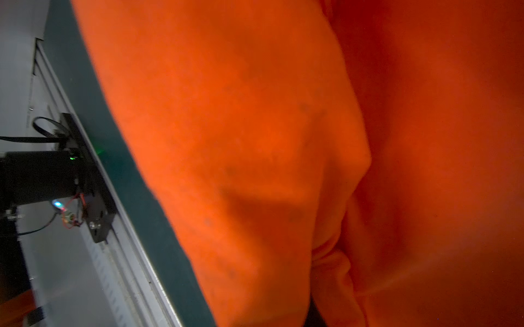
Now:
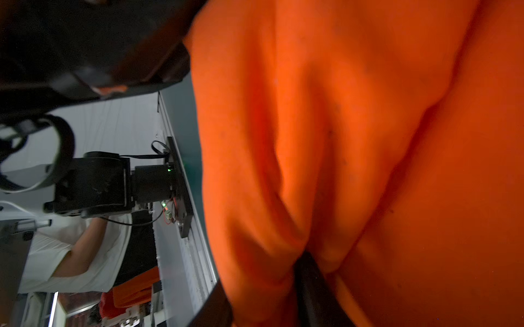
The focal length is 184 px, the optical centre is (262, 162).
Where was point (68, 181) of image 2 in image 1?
out of view
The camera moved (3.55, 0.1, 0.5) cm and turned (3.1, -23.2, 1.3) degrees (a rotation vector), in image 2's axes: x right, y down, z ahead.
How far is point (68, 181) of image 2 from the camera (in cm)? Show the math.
Same point in image 1: out of view, so can't triangulate
Estimated depth ≈ 23.3 cm
